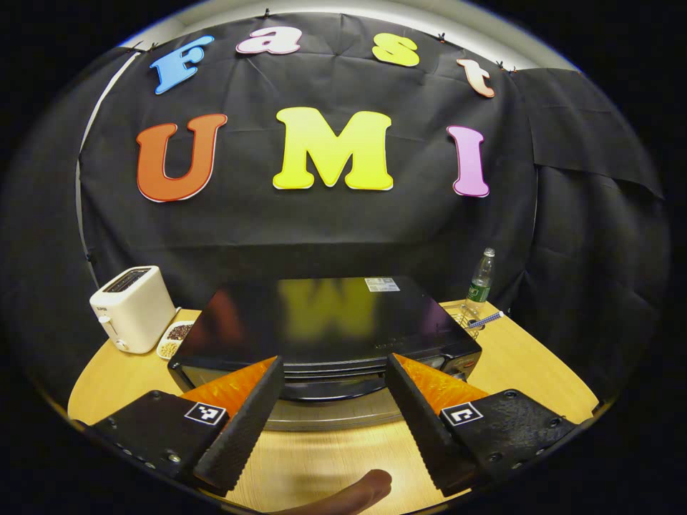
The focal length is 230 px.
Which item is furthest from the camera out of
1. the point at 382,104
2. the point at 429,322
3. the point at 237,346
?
the point at 382,104

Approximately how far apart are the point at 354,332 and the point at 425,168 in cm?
57.7

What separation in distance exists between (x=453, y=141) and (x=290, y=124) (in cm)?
49.5

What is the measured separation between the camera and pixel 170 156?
1.394ft

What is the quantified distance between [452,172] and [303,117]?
1.542 feet

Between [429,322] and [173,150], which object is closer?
[429,322]

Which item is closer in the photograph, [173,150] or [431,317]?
[431,317]

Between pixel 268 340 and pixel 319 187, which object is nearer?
pixel 268 340

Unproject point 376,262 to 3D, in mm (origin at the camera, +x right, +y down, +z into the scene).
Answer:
(91, 15, 636)

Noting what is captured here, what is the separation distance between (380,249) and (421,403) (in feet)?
1.85

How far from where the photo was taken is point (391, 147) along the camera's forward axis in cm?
55.5

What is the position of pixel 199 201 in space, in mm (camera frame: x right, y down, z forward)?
(-369, -167, 488)

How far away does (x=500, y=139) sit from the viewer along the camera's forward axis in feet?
1.95

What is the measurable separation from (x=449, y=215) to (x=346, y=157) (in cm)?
36.5

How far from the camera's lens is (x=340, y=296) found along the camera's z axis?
0.29 metres

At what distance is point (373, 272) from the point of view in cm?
64.4

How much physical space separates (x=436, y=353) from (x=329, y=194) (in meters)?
0.49

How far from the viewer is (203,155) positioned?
45.4 centimetres

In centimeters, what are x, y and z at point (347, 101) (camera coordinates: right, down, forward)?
(1.5, -49.2, 49.3)

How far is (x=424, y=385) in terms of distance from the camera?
94 mm

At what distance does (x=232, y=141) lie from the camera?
46.4cm

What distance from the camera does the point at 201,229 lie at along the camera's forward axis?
511 mm

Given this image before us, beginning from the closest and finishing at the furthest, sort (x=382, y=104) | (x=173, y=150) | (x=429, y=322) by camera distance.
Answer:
(x=429, y=322) → (x=173, y=150) → (x=382, y=104)
